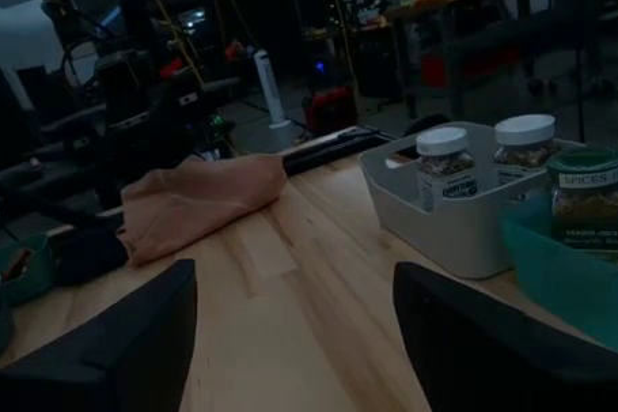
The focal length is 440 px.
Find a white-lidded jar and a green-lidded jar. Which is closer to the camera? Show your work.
White-lidded jar: pixel (446, 163), depth ≈ 39.8 cm
Green-lidded jar: pixel (588, 172), depth ≈ 27.1 cm
Compare the depths: 27.1 < 39.8
Answer: green-lidded jar
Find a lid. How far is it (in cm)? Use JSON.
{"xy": [527, 129], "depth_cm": 35.8}
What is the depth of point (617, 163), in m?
0.27
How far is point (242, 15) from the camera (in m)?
3.57
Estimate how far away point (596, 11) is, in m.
2.58
